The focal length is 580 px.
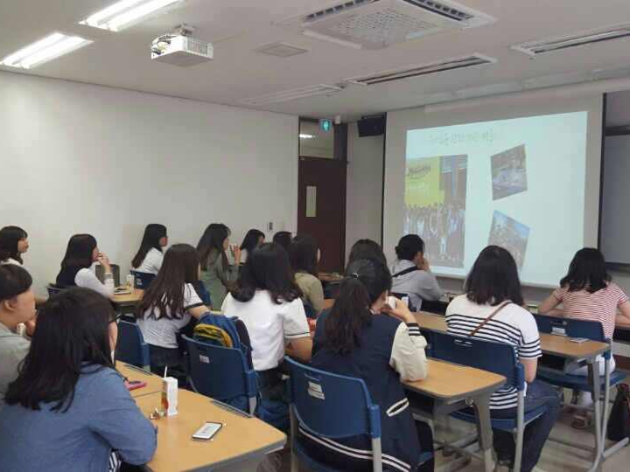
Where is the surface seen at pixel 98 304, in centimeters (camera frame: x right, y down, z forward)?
(-67, 21, 175)

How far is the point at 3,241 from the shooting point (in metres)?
5.35

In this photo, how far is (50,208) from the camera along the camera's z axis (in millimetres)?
6011

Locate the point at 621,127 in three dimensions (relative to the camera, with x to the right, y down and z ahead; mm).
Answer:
(3139, -1118, 6122)

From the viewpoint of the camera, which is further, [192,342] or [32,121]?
[32,121]

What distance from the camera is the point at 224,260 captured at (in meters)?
5.80

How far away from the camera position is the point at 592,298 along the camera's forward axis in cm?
405

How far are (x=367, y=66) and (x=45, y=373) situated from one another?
4.40 meters

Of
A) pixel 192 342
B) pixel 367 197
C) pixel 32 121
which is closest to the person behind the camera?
pixel 192 342

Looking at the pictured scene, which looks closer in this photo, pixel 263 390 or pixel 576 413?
pixel 263 390

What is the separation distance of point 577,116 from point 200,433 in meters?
5.55

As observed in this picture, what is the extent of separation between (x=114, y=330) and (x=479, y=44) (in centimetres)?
379

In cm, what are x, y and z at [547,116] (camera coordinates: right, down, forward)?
(250, -129, 640)

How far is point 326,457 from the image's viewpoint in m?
2.48

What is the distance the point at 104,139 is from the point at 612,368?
5.35 metres

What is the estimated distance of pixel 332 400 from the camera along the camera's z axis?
235cm

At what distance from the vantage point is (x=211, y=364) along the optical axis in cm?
296

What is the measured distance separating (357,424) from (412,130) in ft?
19.0

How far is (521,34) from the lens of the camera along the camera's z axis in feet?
14.4

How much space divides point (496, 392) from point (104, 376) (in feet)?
7.02

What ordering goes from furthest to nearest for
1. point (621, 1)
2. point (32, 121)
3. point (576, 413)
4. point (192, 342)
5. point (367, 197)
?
point (367, 197) > point (32, 121) > point (576, 413) > point (621, 1) > point (192, 342)

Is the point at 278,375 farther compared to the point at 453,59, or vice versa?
the point at 453,59

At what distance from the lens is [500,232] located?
22.4 ft
